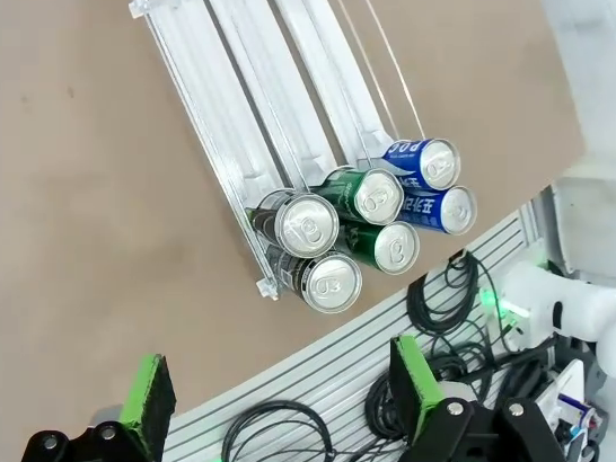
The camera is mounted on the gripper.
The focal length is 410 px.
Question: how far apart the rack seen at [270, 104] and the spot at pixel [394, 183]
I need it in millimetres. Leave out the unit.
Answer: 179

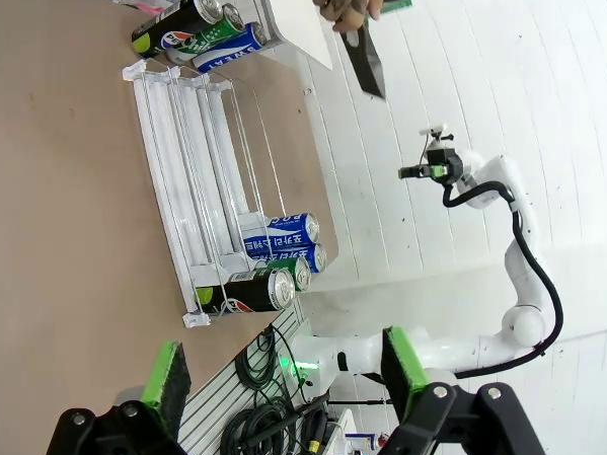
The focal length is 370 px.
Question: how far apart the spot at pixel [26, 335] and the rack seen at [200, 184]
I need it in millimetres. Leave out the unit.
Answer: 348

